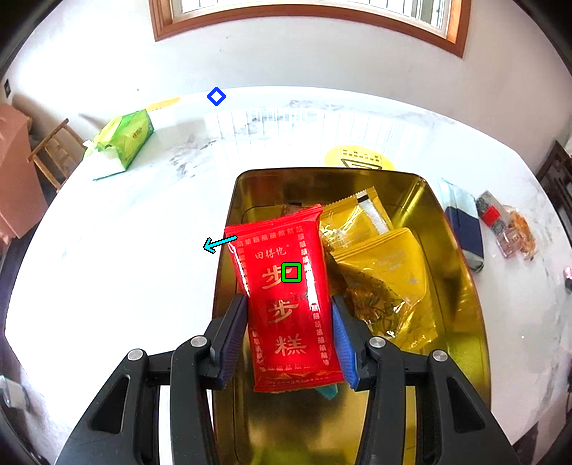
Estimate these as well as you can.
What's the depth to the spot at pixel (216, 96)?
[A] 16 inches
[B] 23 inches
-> A
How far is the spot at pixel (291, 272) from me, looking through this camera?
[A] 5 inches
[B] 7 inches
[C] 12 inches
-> A
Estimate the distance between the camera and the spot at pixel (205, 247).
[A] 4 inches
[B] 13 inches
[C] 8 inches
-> C
